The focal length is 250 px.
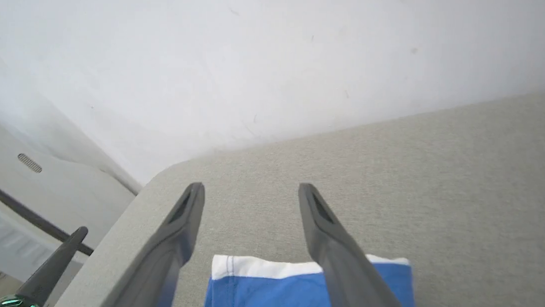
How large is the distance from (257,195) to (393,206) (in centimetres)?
18.3

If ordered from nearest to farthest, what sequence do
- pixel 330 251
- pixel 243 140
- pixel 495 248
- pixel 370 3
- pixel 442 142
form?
pixel 330 251 → pixel 495 248 → pixel 442 142 → pixel 370 3 → pixel 243 140

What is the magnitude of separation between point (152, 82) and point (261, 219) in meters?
0.502

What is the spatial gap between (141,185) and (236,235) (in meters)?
0.828

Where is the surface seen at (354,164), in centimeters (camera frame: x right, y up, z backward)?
(10.6, -1.4, -32.6)

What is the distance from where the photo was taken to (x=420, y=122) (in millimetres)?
340

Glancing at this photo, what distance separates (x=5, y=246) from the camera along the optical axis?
2.278 ft

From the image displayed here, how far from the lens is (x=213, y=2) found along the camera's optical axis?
1.547ft

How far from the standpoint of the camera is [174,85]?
2.014ft

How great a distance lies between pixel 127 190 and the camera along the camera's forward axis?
103.0 centimetres

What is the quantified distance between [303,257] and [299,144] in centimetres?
22.8

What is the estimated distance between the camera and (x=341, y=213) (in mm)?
266

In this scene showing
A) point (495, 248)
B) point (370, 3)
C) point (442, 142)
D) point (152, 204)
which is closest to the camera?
point (495, 248)

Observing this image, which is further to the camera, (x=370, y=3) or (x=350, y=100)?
(x=350, y=100)

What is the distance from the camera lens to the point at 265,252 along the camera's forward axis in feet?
0.879

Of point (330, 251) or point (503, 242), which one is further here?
point (503, 242)

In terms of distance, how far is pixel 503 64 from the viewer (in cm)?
42.5

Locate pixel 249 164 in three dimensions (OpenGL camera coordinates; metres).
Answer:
(-0.043, -0.021, -0.454)

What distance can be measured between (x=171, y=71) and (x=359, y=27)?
416 millimetres

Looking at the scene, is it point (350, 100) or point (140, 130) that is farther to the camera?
point (140, 130)

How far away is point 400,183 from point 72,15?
0.754m

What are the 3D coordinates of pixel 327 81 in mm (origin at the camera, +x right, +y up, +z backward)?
(109, 144, -517)

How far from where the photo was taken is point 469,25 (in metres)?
0.404
